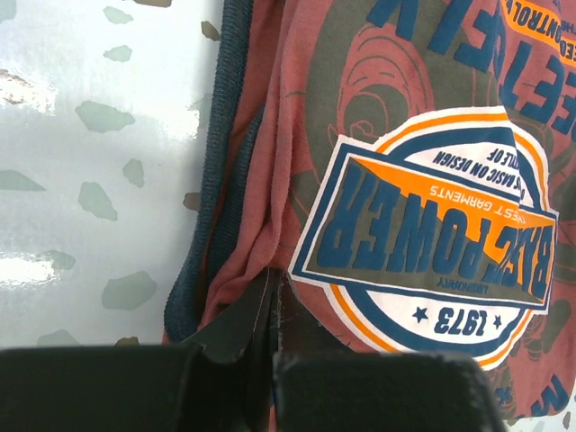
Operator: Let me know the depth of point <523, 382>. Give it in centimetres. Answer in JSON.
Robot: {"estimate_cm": 20.4}
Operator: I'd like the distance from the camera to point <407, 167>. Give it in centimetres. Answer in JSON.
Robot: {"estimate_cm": 14.3}
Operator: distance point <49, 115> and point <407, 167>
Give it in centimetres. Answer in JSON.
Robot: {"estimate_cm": 12.9}
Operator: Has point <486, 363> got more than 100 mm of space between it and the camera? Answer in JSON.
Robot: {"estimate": true}
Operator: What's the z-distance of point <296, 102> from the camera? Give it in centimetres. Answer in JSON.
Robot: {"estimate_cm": 12.5}
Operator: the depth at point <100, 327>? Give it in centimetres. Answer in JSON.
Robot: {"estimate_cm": 12.9}
